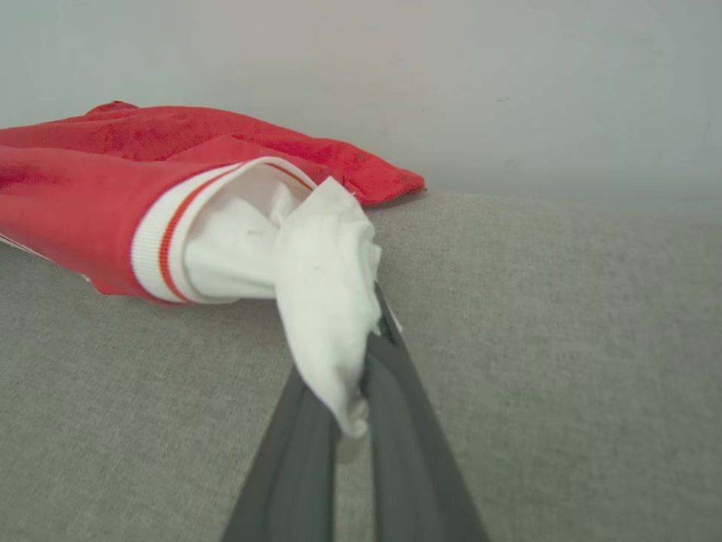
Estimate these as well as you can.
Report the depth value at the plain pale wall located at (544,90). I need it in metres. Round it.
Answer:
0.31 m
